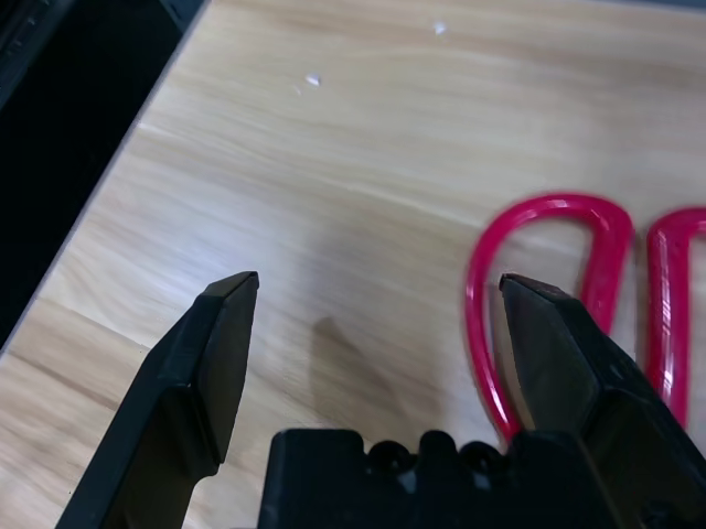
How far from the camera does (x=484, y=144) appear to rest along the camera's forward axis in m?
0.14

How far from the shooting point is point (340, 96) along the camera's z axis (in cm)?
16.4

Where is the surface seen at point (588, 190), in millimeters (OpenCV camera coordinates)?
(72, -23, 132)

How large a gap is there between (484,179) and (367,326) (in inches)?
2.39

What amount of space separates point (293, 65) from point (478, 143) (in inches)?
3.22

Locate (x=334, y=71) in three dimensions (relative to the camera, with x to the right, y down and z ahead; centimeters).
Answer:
(-0.6, -7.6, 16.9)

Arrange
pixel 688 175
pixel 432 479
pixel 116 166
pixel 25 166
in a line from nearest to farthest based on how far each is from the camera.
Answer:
pixel 432 479 → pixel 688 175 → pixel 116 166 → pixel 25 166

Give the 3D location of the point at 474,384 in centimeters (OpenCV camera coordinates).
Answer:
(3.5, 3.3, 12.2)

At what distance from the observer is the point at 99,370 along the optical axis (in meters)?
0.15

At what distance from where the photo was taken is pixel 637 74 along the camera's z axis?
0.14 m

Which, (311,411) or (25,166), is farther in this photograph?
(25,166)

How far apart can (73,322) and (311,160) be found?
10.4 cm

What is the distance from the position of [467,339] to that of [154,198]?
0.414 feet

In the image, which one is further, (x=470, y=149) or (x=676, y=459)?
(x=470, y=149)

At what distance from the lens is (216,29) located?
0.630 feet

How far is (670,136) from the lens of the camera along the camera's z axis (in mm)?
132

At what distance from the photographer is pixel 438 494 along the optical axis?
55mm

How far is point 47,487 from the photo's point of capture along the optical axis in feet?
0.45

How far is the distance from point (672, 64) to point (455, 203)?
0.273ft

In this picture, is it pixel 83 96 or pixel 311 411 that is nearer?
pixel 311 411

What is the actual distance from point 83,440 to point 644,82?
21.5 cm

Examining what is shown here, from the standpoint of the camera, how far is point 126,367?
5.75 inches

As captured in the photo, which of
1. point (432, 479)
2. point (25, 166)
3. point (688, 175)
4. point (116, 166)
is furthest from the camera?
point (25, 166)
